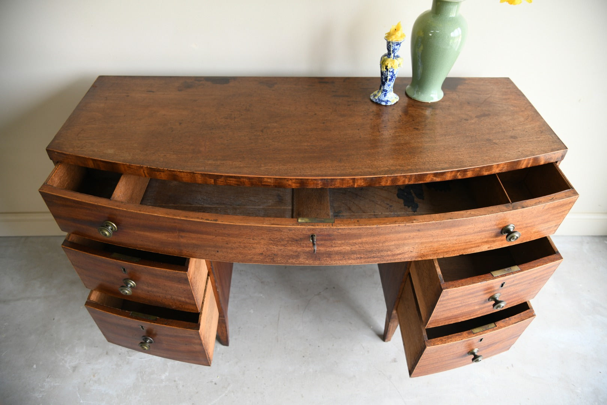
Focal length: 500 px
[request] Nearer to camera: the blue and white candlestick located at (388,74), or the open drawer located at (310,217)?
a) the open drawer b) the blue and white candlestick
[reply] a) the open drawer
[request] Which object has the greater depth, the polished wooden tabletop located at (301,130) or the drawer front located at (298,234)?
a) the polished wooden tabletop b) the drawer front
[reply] a) the polished wooden tabletop
